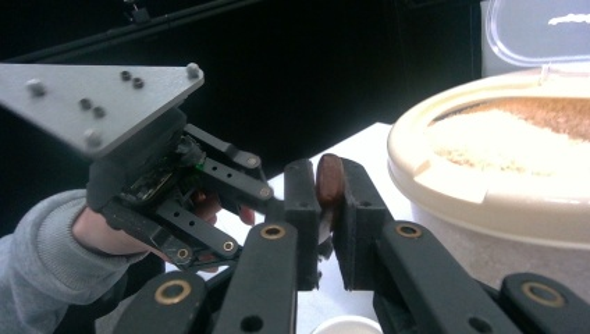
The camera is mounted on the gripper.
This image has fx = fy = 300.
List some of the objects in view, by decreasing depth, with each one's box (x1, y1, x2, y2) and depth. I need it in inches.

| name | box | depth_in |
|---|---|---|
| beige plastic rice container | [388, 67, 590, 301] | 5.6 |
| white round lid | [388, 70, 590, 249] | 5.3 |

